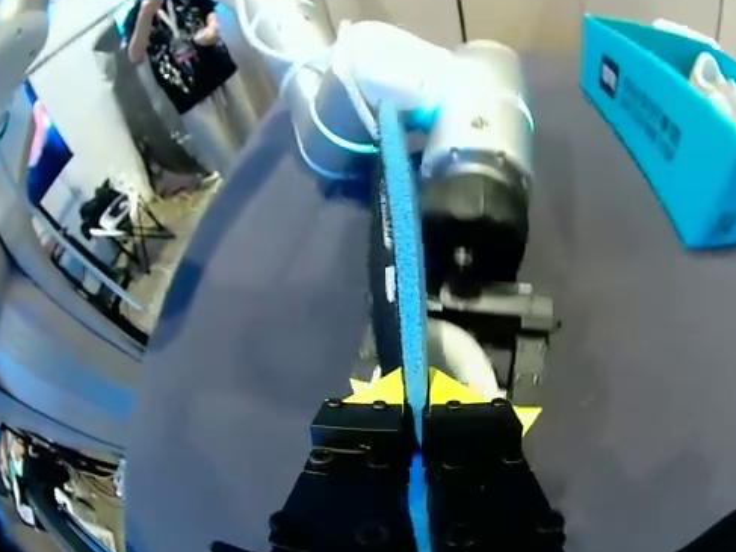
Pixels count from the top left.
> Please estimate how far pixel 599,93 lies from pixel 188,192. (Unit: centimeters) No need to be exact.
273 cm
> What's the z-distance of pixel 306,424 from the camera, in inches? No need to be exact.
10 in
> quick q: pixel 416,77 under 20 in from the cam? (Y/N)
Y
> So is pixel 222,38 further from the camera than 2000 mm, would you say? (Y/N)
N
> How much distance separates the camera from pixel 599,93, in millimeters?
320 mm
